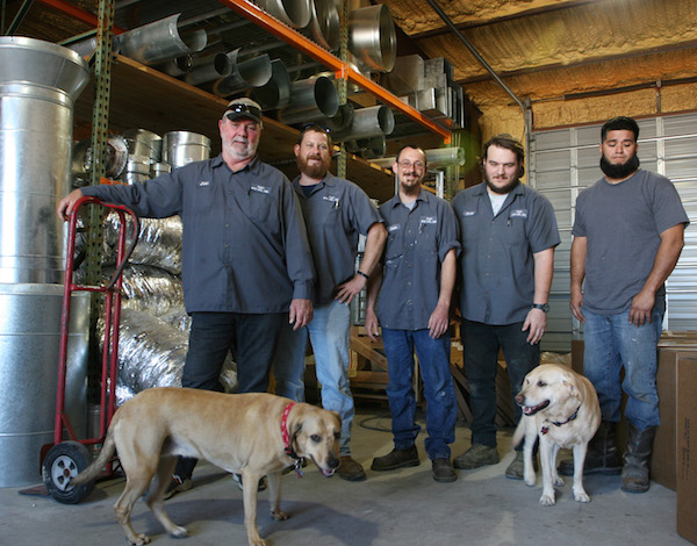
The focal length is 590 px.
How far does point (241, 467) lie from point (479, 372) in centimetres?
163

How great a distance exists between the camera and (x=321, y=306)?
10.4 feet

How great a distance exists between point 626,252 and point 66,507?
2.96 m

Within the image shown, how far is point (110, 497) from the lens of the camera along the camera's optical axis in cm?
270

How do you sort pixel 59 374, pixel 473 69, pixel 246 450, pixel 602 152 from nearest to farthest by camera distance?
pixel 246 450 < pixel 59 374 < pixel 602 152 < pixel 473 69

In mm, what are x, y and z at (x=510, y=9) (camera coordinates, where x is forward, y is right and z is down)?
(7246, 1999, -3246)

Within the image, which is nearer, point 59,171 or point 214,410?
point 214,410

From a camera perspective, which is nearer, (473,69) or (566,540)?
(566,540)

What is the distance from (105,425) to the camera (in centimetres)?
285

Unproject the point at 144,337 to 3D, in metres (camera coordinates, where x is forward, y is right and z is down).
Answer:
(3.31, -1.15, 0.36)

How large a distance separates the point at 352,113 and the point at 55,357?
120 inches

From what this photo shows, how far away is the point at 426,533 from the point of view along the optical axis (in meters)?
2.33

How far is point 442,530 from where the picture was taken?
2377 mm

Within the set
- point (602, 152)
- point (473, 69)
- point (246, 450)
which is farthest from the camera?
point (473, 69)

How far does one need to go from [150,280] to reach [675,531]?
3.33 meters

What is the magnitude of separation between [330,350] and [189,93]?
1969 millimetres

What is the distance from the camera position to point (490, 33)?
7.96 meters

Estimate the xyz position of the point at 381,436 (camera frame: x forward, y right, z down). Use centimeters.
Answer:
(424, 24, 118)

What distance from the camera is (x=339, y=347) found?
3.13 metres

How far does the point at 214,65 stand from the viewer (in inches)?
149

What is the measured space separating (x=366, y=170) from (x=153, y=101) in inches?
92.6

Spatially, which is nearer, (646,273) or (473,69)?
(646,273)

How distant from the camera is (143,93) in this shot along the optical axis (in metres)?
3.88
